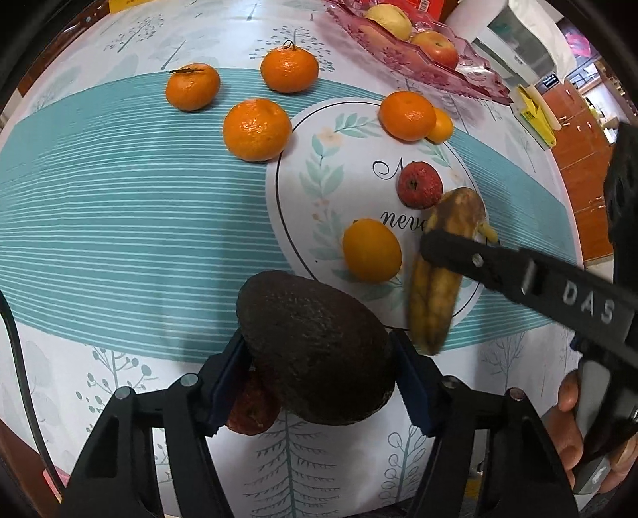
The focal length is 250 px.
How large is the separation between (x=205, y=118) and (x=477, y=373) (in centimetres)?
29.3

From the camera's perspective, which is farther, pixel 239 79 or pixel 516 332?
pixel 516 332

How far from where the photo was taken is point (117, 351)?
0.330 feet

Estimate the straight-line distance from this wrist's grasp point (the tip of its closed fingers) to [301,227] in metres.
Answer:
0.062

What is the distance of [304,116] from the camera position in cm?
15.9

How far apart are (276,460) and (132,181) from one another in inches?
7.74

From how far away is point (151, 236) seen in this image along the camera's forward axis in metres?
0.118

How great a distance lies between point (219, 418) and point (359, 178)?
0.160 m

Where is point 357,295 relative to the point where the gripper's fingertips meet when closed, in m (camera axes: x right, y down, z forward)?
(0.024, -0.020, 0.014)

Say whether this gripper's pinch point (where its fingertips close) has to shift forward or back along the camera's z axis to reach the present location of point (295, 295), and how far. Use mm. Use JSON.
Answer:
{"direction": "back", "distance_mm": 37}

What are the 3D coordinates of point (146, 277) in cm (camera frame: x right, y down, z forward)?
(-9.6, 0.4, 11.3)

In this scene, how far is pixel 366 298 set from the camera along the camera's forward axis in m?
0.146

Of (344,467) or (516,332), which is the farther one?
(516,332)

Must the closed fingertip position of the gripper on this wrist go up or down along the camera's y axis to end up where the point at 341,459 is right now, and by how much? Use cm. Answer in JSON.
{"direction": "down", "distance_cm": 8.7}

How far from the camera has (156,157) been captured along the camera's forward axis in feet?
0.408

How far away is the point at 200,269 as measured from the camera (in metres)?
0.124

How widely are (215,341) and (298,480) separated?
106 mm

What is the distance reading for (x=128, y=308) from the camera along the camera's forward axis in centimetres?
10.7

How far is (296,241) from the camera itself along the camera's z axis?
14.1 centimetres

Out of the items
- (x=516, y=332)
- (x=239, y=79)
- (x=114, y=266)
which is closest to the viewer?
(x=114, y=266)

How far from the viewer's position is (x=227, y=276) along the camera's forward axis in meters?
0.127

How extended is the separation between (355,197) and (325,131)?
0.058m

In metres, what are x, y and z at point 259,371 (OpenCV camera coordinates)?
(-0.023, 0.041, 0.091)

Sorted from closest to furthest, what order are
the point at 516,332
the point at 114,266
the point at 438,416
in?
the point at 438,416 < the point at 114,266 < the point at 516,332

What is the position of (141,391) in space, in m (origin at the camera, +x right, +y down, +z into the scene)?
(-0.101, 0.070, 0.101)

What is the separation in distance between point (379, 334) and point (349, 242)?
0.054 meters

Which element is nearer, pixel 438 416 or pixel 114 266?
pixel 438 416
